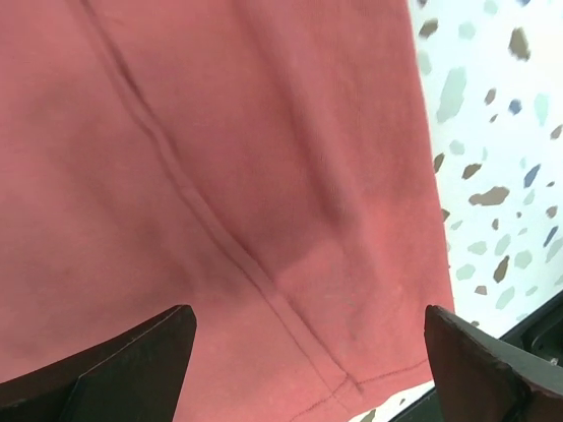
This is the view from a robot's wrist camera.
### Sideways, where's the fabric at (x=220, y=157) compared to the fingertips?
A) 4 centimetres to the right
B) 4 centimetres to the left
B

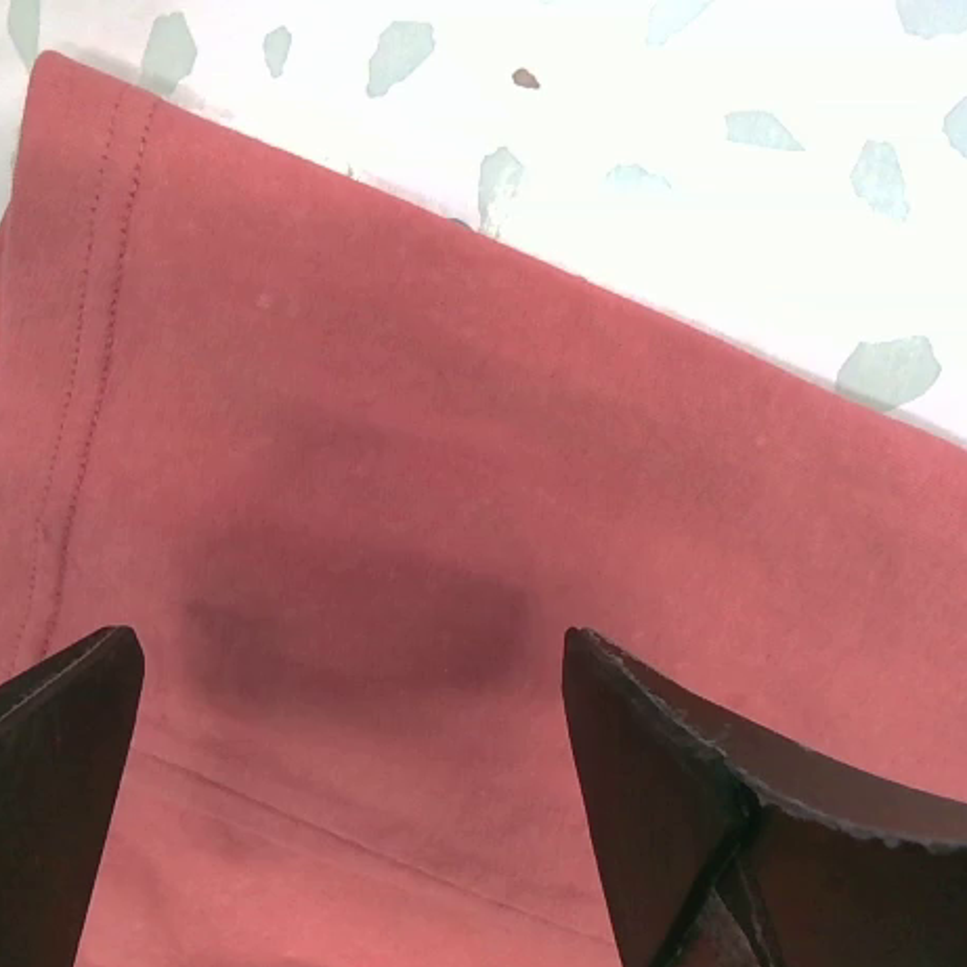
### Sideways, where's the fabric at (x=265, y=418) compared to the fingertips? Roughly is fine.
2 centimetres to the left

